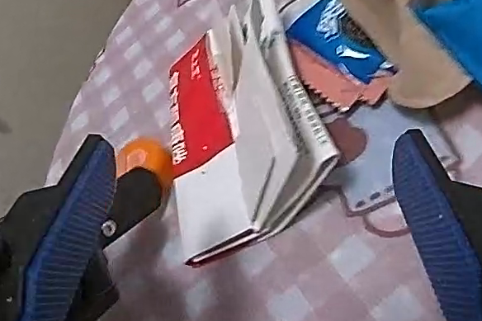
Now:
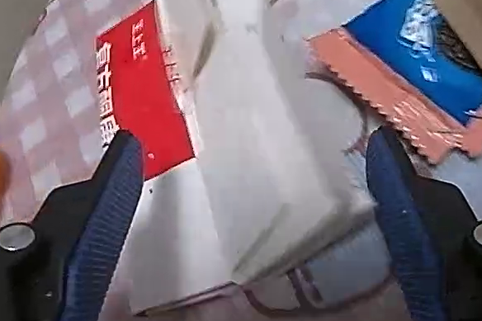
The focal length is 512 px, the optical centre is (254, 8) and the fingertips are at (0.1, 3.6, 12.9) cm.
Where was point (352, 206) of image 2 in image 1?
[314, 156]
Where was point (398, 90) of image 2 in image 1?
[318, 67]
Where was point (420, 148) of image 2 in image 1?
[334, 103]
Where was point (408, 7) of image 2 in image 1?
[323, 9]
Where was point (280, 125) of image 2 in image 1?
[272, 106]
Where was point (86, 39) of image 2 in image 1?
[124, 77]
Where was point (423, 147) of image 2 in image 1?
[337, 102]
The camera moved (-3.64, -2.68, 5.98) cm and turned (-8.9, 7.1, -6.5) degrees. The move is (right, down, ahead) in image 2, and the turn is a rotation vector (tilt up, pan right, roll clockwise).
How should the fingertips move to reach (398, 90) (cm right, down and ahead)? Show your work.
Match in image 1: (318, 67)
Lens distortion: small
Corrected for the turn = (318, 67) rotated by (8.9, -7.1, 6.5) degrees = (252, -10)
Parallax in x = 252 - 398 = -146 px
Pixels from centre = 252 - 254 = -2 px
Depth = (focal length * move right - pixels from centre * move ahead) / parallax = (512 * (-3.64) - (-2) * 5.98) / (-146) = (-1863.68 - (-11.96)) / (-146) = -1851.72 / (-146) = 12.7 cm
Right of the camera = (x - centre x) * depth / focal length = (398 - 254) * 12.7 / 512 = 3.6 cm
Down from the camera = (y - centre y) * depth / focal length = (90 - 8) * 12.7 / 512 = 2.0 cm
Offset = (right, down, depth) - fingertips = (3.6, 2.0, 12.7) - (0.1, 3.6, 12.9) = (3.5, -1.6, -0.2) cm
Is that point where the fingertips would close? maybe
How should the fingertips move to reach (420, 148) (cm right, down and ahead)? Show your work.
Match in image 1: (334, 103)
Lens distortion: large, but it mostly cancels out here
Corrected for the turn = (334, 103) rotated by (8.9, -7.1, 6.5) degrees = (263, 27)
Parallax in x = 263 - 420 = -157 px
Pixels from centre = 263 - 254 = 9 px
Depth = (focal length * move right - pixels from centre * move ahead) / parallax = (512 * (-3.64) - 9 * 5.98) / (-157) = (-1863.68 - 53.82) / (-157) = -1917.5 / (-157) = 12.2 cm
Right of the camera ~ 4.2 cm
Down from the camera ~ 3.6 cm
Offset = (right, down, depth) - fingertips = (4.2, 3.6, 12.2) - (0.1, 3.6, 12.9) = (4.1, 0.0, -0.7) cm
Is that point where the fingertips would close? maybe
